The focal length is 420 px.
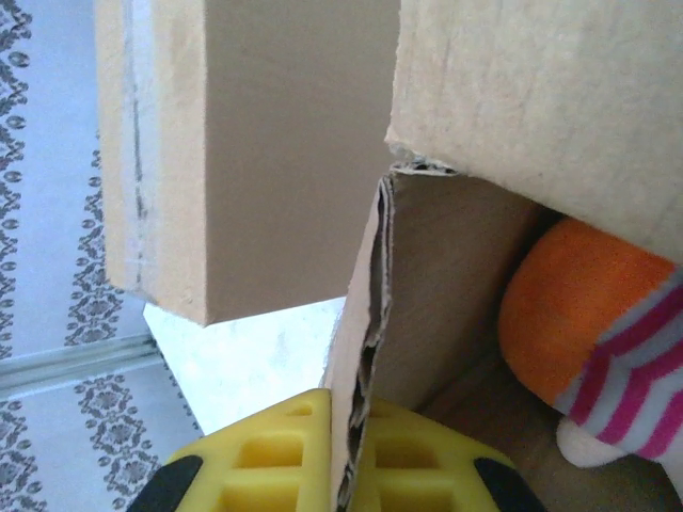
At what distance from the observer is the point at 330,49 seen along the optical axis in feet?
0.69

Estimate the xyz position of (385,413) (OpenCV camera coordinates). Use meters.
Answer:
(0.010, 0.029, 0.080)

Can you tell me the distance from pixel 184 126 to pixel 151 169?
40 millimetres

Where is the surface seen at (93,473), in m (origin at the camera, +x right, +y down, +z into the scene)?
(-0.313, 0.277, 0.539)

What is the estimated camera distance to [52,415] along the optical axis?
57.0cm

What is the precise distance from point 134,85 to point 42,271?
1.324 ft

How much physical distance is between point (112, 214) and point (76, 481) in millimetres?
449

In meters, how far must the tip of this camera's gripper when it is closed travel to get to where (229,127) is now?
0.14

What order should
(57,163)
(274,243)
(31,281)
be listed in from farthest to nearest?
(31,281)
(57,163)
(274,243)

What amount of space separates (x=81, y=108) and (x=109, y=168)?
0.736 ft

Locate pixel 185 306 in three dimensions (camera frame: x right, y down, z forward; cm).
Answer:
(-7.2, 2.3, 20.1)

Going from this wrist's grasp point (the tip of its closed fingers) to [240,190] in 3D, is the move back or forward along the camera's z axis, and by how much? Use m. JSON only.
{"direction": "forward", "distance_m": 0.100}

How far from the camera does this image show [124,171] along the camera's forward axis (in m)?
0.24

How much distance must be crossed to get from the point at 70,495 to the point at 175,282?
0.48m

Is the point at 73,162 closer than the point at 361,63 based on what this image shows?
No

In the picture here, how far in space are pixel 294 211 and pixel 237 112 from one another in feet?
0.19

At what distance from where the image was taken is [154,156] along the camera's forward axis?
0.696ft

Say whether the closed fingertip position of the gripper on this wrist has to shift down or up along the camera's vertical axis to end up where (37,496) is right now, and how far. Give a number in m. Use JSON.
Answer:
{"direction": "down", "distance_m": 0.248}

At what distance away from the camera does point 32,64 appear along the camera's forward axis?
37.4cm

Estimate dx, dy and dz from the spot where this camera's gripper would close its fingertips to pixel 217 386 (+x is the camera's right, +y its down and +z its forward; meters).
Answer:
(-0.146, 0.123, 0.424)

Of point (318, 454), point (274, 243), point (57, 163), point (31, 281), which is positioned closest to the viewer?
point (318, 454)

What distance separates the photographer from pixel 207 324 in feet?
0.63

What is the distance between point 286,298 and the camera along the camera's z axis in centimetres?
22.5

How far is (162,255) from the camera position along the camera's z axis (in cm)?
21.3

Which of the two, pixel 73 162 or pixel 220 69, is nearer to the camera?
pixel 220 69

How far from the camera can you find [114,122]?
9.61 inches

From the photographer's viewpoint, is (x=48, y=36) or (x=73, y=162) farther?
(x=73, y=162)
